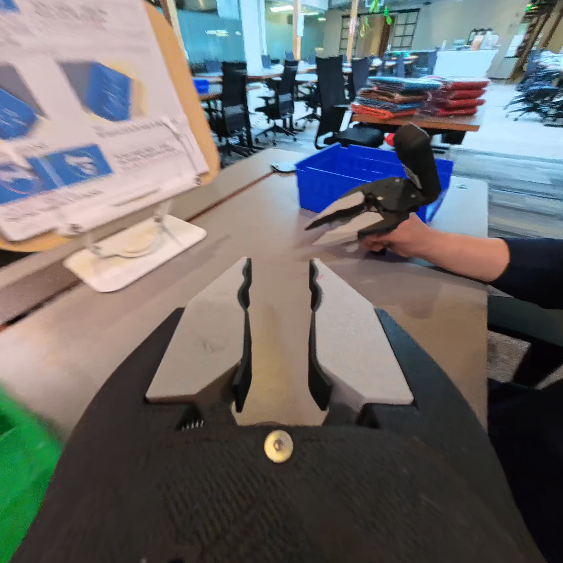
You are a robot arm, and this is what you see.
what's the real distance point (x=66, y=501) to the grey table at (x=155, y=286)
Give it in cm. Return JSON.
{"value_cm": 39.3}

Tell me the distance from the viewpoint to the blue bin at (x=335, y=179). Give it in cm. Return JSON.
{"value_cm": 48.2}

how far away is the grey table at (x=155, y=286) from the camera in this shot
Give it in cm. Return JSON.
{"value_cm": 39.8}

How far is the blue bin at (x=335, y=179) located from point (x=32, y=461)? Give it in cm. Return JSON.
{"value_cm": 57.4}

